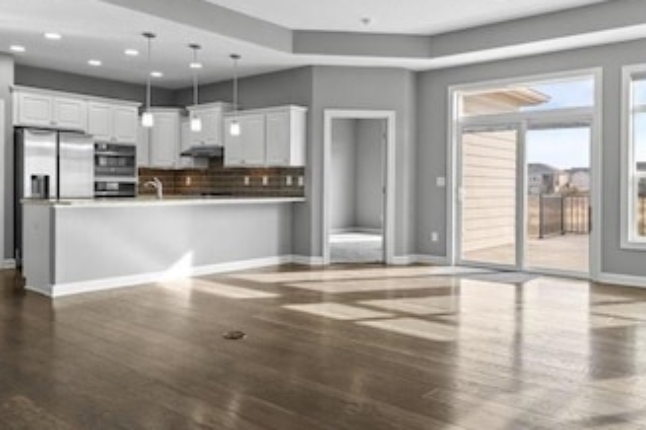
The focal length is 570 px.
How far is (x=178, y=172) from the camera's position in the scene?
995 centimetres

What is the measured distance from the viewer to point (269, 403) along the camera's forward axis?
2908 mm

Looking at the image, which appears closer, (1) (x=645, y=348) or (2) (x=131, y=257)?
(1) (x=645, y=348)

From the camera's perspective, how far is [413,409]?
9.31 feet

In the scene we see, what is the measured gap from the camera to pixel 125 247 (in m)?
6.16

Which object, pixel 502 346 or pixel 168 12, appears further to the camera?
pixel 168 12

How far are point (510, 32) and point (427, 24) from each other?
3.19 ft

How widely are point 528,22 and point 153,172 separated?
6507mm

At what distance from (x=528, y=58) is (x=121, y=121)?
5989mm

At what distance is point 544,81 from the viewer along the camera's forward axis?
6906mm

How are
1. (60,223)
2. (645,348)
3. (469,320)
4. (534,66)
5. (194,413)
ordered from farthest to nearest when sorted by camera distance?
(534,66) > (60,223) > (469,320) > (645,348) > (194,413)

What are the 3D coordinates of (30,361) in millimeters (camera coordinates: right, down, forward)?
(-1799, 897, 3532)

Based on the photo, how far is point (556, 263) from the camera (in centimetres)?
713

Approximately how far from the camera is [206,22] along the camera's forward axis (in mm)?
6062

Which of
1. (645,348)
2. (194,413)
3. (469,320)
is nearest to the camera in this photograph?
(194,413)

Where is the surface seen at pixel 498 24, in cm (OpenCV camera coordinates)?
(210, -228, 664)

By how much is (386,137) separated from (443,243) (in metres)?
1.70

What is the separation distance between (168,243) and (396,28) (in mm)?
3821

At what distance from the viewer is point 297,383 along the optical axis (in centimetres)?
319

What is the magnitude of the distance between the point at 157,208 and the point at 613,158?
5205 mm

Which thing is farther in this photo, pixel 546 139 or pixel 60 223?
pixel 546 139

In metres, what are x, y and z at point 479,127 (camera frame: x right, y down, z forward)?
(2.09, -1.19, 7.52)

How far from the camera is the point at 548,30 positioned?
6.23m
